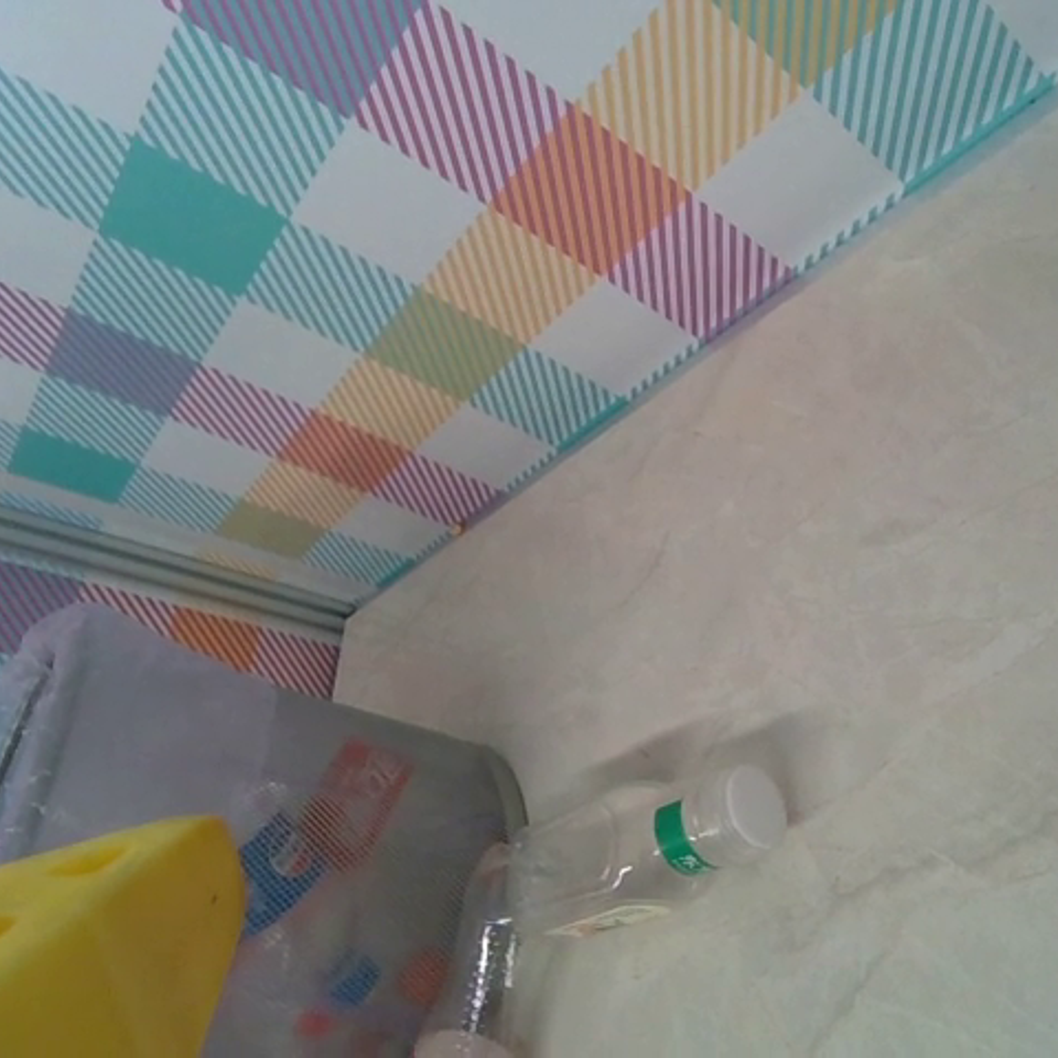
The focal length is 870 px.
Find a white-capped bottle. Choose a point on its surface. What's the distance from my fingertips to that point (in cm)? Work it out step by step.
Where the fingertips would meet: pixel (667, 858), depth: about 9.3 cm
White-capped bottle: pixel (611, 865), depth: about 42.3 cm
Ahead = object depth - fingertip depth = 42.3 - 9.3 = 33.0 cm
Right of the fingertips: about -2.2 cm
Down from the fingertips: about 12.8 cm
Straight-line distance = sqrt(ahead^2 + right^2 + down^2) = sqrt(33.0^2 + (-2.2)^2 + 12.8^2) = 35.5 cm
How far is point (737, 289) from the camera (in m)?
0.575
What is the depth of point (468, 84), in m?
0.452
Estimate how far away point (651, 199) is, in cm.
51.5
